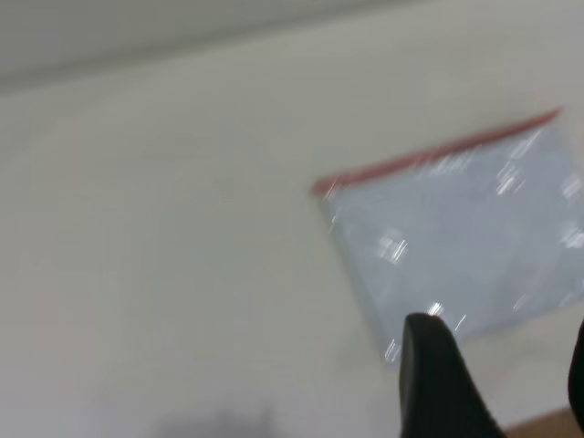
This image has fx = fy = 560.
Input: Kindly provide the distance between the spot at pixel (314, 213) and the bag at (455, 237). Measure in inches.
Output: 5.7 inches
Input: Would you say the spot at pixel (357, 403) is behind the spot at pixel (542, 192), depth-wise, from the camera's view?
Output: no
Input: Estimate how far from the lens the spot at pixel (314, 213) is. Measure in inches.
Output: 22.2 inches
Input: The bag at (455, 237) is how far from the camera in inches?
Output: 22.3 inches
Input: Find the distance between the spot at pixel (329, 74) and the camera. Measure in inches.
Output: 24.4 inches
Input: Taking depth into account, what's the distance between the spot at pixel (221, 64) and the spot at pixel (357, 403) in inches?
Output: 14.9 inches
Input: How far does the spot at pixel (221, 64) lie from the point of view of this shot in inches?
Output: 24.1 inches
